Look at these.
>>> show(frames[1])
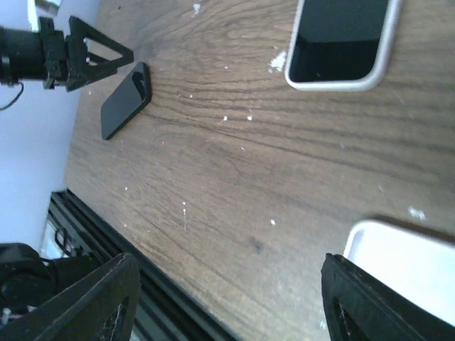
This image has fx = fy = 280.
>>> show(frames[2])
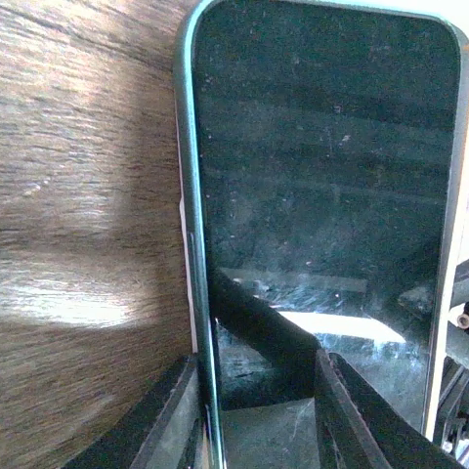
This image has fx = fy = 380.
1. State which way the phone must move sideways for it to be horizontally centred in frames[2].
left
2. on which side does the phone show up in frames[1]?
right
